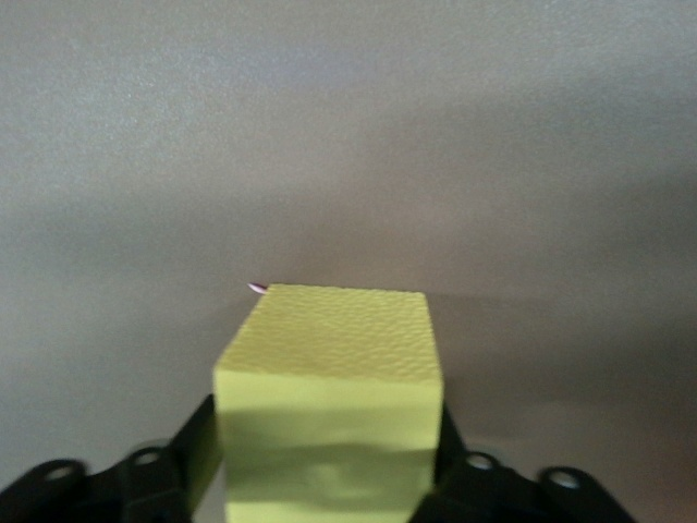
**Question:** For my depth test, please say which of pixel [203, 75] and the yellow block @ [337, 349] is the farther object.
A. the yellow block @ [337, 349]
B. pixel [203, 75]
**Answer:** B

**Question:** For my depth test, please say which of pixel [521, 461] and pixel [379, 171] is the farther object.
A. pixel [521, 461]
B. pixel [379, 171]
**Answer:** A

**Question:** For my depth test, please say which of pixel [679, 56] and pixel [461, 379] is the farther object.
A. pixel [461, 379]
B. pixel [679, 56]
**Answer:** A

